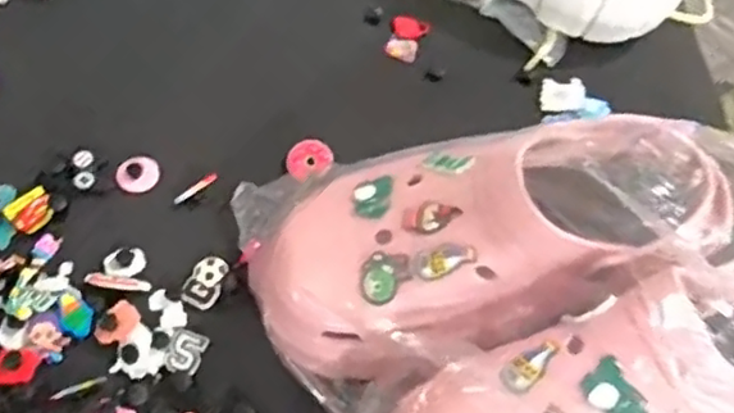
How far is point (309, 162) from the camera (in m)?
0.508
